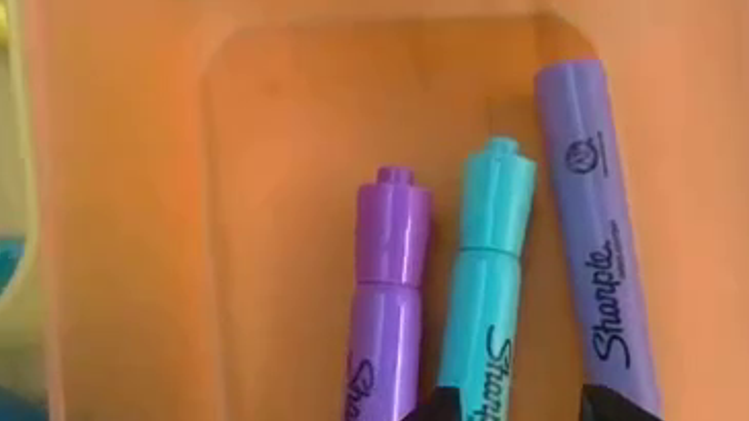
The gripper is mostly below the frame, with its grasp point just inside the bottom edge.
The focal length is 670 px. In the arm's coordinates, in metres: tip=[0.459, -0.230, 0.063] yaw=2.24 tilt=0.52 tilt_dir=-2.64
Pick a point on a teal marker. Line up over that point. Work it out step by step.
Teal marker: at (477, 368)
Spot straight below the gripper: (478, 411)
Gap right in the picture ≈ -0.001 m
Gap up in the picture ≈ 0.010 m
Picture right, in the arm's axes = (cos(yaw), sin(yaw)) = (cos(2.24), sin(2.24)) = (-0.620, 0.784)
Picture up, in the arm's axes = (-sin(yaw), cos(yaw)) = (-0.784, -0.620)
Move = gap right · picture right + gap up · picture up = -0.001 · (-0.620, 0.784) + 0.010 · (-0.784, -0.620) = (-0.007, -0.007) m
Target = tip + move = (0.459, -0.230) + (-0.007, -0.007) = (0.452, -0.237) m
Distance to move = √((-0.007)² + (-0.007)²) = 0.010 m
Already lined up (within 0.02 m)? 0.010 < 0.02, so yes
